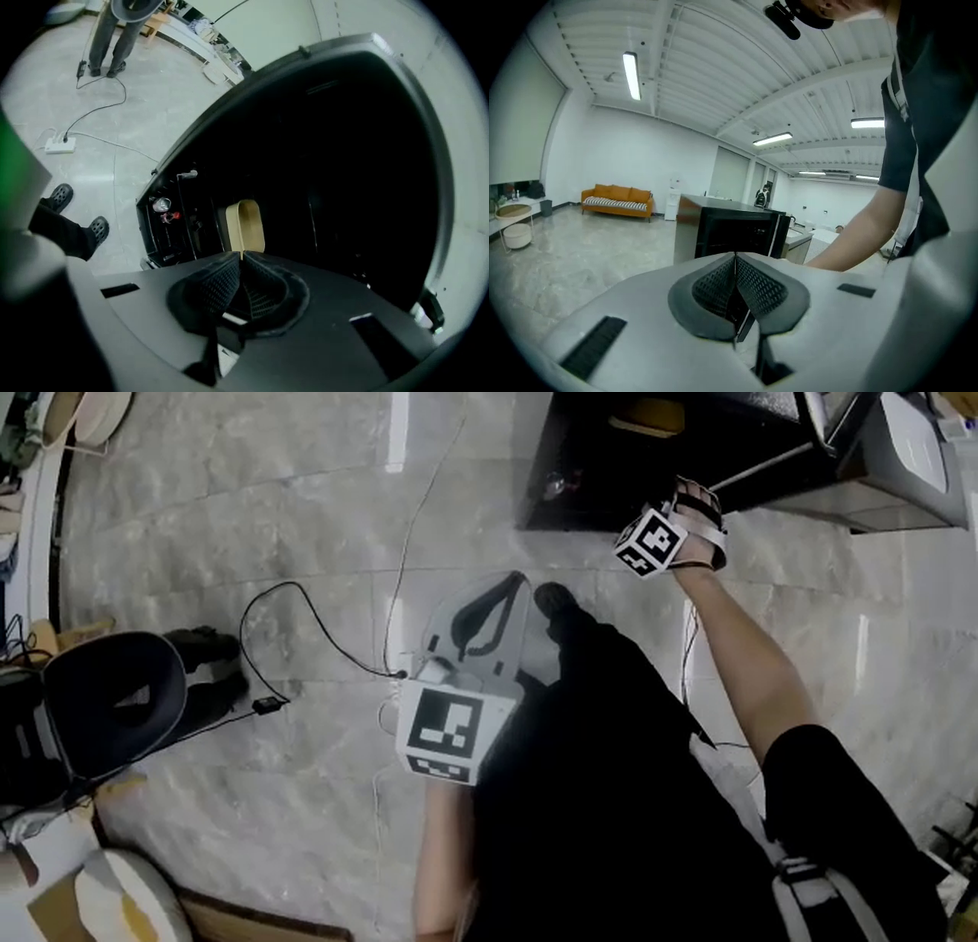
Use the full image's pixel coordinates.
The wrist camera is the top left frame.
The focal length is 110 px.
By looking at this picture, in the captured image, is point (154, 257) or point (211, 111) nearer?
point (211, 111)

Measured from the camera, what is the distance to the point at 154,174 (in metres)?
0.31

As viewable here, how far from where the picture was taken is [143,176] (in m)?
0.66

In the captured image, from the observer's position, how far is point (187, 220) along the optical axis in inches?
10.87

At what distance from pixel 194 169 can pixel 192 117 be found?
1.27m

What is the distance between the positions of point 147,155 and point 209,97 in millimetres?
1485

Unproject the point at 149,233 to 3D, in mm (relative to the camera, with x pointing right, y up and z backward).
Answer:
(-565, -237, -563)

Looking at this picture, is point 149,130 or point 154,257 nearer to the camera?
point 154,257

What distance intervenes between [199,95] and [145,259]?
6.532 feet

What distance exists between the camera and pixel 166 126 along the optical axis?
2.826 ft

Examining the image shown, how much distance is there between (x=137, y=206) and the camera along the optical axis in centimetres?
54.4

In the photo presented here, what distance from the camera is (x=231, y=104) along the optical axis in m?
0.13

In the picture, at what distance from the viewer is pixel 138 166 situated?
2.092ft

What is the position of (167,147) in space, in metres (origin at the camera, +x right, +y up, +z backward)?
(-0.648, 0.392, -0.850)

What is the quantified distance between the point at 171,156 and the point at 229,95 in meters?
0.18

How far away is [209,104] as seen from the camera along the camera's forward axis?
144.3cm

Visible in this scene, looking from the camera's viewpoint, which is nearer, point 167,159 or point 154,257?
point 167,159
